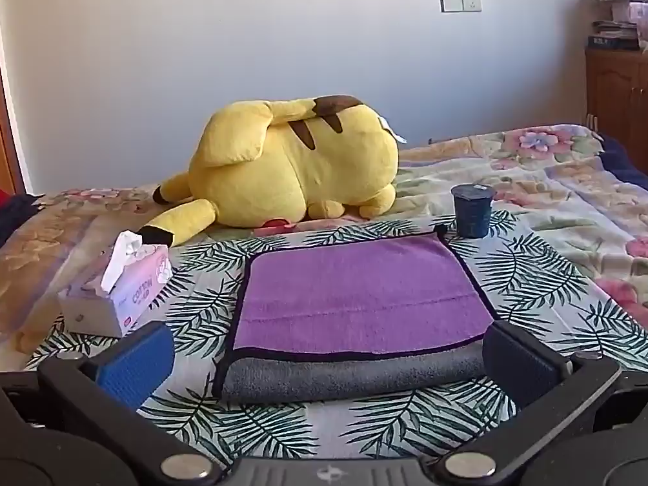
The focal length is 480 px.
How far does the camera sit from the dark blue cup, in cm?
68.1 centimeters

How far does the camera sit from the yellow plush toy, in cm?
84.6 centimeters

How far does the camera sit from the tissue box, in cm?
50.8 centimeters

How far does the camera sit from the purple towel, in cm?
57.7 centimeters

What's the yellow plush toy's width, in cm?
22.7 centimeters

